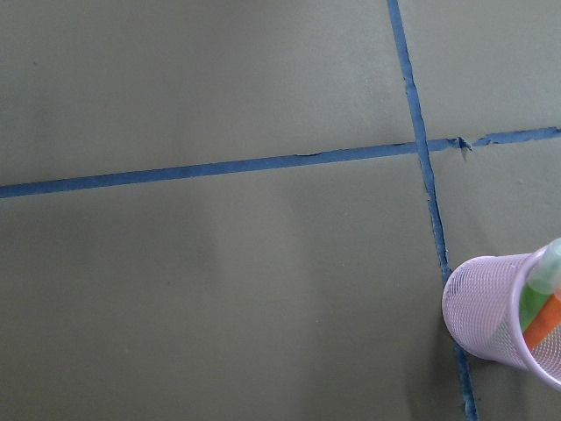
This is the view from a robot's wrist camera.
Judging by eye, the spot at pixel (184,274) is 32.6 centimetres from the camera.
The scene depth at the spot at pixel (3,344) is 31.0 centimetres.
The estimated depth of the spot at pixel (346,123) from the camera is 35.4 centimetres.
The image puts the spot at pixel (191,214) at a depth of 33.4 centimetres.
